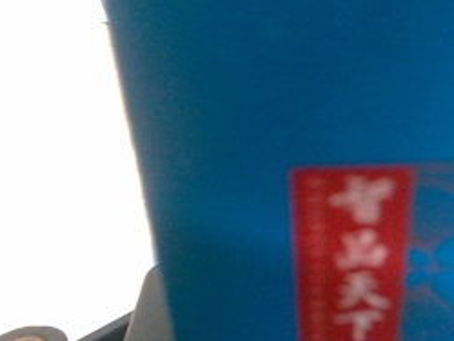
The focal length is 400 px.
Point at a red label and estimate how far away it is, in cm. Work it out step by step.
Position in the image: (353, 202)
Edges: (296, 257), (405, 257)
Size in the image = 405 - 296 = 109 px
Actual size ≈ 1.4 cm
Depth = focal length · actual size / size in the image = 400 · 1.4 / 109 = 5.1 cm
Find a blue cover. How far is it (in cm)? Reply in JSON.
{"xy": [302, 68], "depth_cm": 4.2}
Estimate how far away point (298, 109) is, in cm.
4.4
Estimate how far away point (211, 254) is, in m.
0.052
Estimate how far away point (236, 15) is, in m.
0.040
